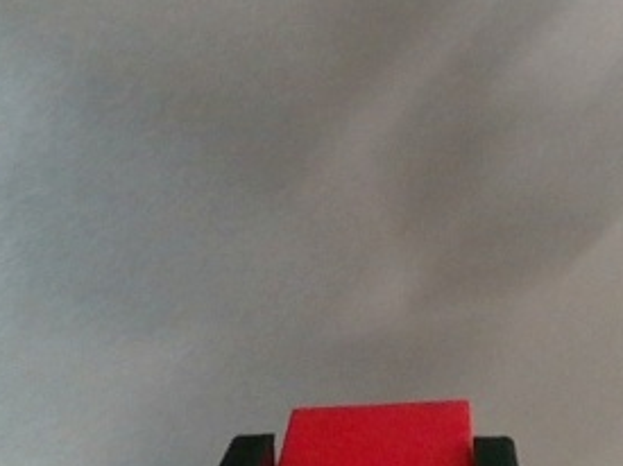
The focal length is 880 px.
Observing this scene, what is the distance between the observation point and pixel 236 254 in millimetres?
214

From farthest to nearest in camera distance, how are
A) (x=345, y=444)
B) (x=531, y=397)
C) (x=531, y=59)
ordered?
(x=531, y=397), (x=531, y=59), (x=345, y=444)

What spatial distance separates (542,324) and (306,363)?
0.062 meters

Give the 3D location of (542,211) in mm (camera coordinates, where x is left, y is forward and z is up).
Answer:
(-56, 209, 5)

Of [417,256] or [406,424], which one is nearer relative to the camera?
[406,424]

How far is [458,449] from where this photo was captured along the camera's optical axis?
157mm

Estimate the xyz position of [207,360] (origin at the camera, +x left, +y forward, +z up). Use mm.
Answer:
(25, 230, -32)

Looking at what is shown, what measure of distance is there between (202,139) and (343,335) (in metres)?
0.064

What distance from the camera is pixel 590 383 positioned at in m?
0.238

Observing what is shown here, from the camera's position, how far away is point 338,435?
0.543ft

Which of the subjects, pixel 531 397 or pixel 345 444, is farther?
pixel 531 397

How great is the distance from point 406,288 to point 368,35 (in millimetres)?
67

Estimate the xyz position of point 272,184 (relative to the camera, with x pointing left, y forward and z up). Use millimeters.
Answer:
(8, 204, 11)

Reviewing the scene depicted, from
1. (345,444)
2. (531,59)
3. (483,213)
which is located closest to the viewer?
(345,444)

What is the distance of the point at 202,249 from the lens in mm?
213

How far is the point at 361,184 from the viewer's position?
0.205 m

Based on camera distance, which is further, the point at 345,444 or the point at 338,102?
the point at 338,102

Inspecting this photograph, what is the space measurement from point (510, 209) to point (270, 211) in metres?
0.057

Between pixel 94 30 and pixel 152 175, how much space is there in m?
0.035

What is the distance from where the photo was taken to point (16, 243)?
0.211m

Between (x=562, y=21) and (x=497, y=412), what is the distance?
11.2 cm

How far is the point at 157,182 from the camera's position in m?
0.204

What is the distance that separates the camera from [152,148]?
0.199 metres
